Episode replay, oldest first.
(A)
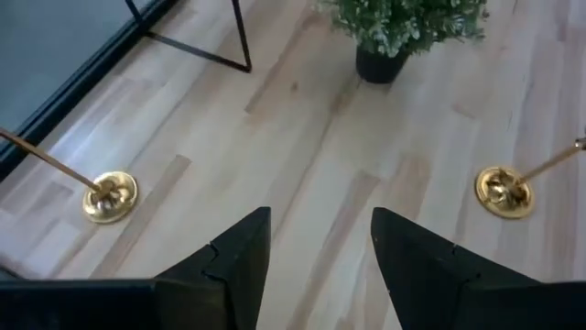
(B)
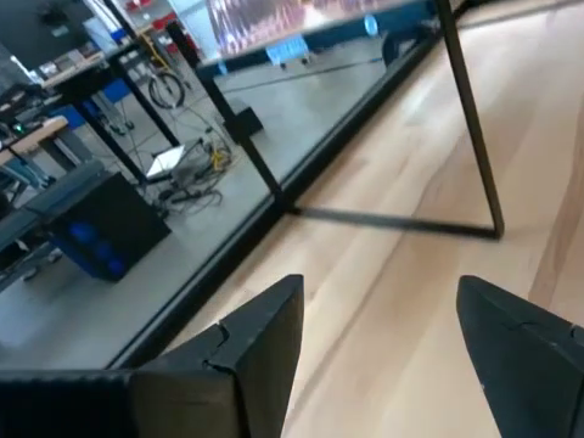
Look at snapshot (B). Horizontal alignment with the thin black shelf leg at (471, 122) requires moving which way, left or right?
Right.

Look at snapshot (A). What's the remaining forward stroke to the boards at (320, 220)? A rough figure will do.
21 centimetres.

